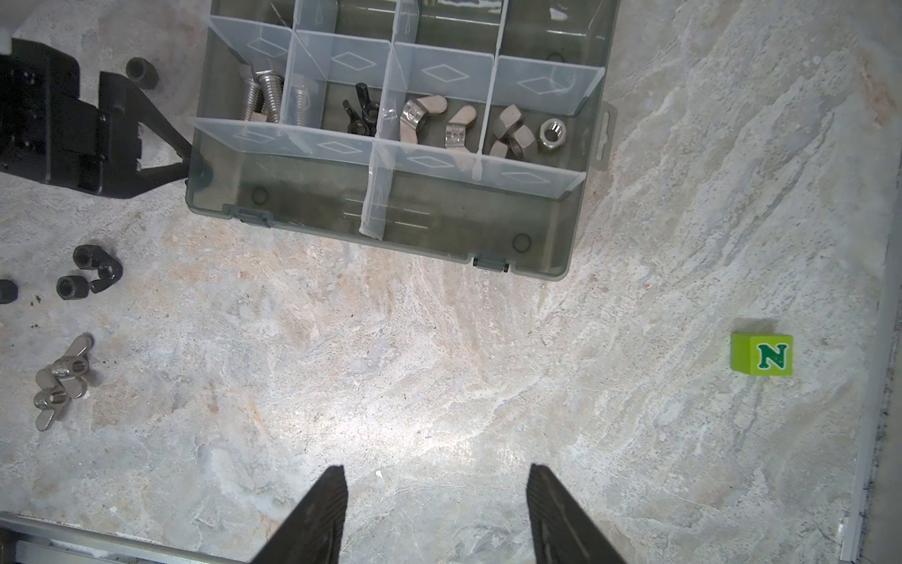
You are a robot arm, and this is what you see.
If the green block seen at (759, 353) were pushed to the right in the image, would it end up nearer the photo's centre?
no

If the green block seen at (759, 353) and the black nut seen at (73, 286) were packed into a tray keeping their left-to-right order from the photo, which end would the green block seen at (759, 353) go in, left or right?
right

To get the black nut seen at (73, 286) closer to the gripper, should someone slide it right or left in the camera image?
right

